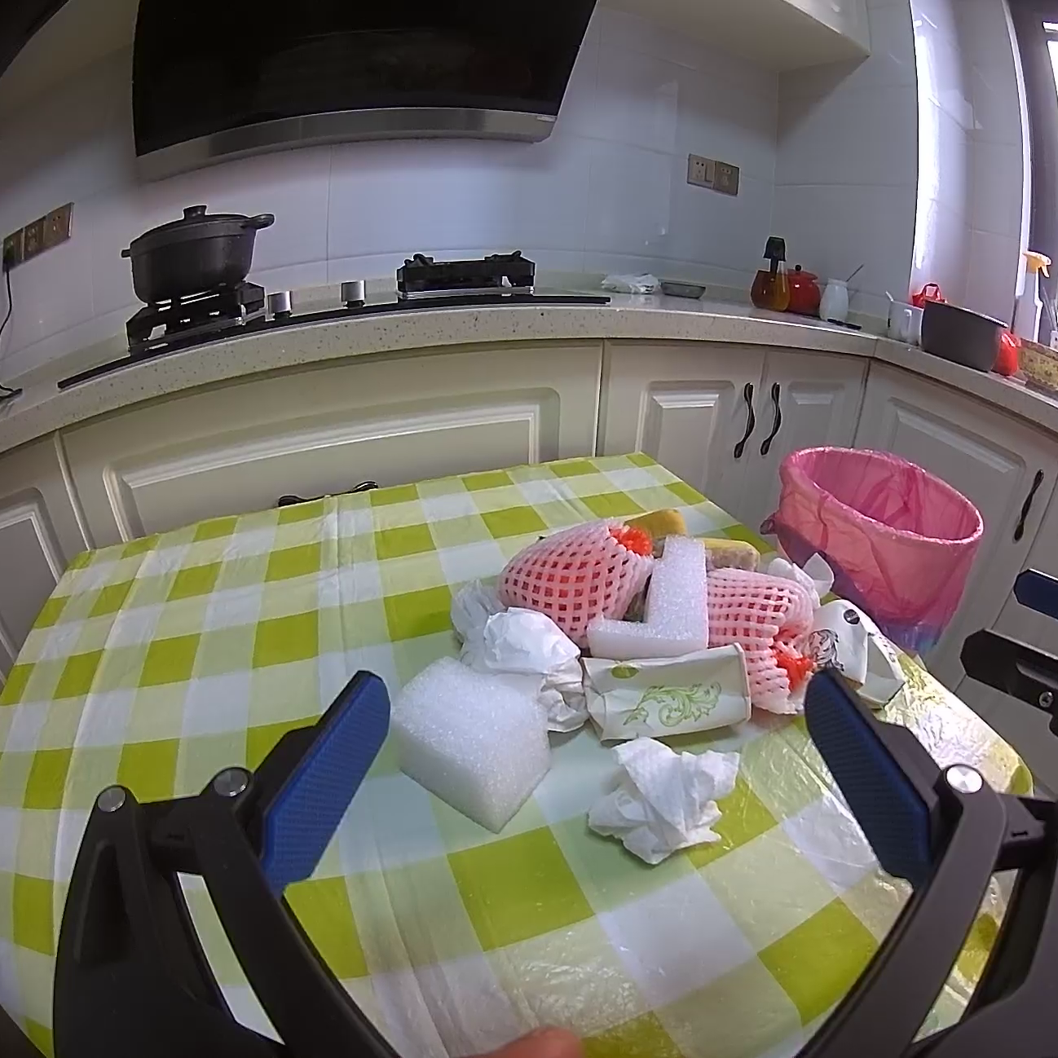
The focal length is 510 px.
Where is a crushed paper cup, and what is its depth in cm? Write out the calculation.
Pixel: (697, 691)
Edges: (587, 701), (747, 685)
Size in the image = √((747 - 587)² + (701 - 685)²) = 161 px
Physical size ≈ 9.3 cm
Distance from the camera = focal length × physical size / size in the image = 510 × 9.3 / 161 = 29.5 cm
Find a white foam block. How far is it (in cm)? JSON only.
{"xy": [470, 736], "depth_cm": 21.1}
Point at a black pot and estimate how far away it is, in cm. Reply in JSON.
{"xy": [959, 335], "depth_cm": 67.7}
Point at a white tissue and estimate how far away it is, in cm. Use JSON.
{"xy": [661, 809], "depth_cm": 20.2}
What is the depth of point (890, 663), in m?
0.299
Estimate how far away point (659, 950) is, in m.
0.172
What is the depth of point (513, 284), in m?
0.720
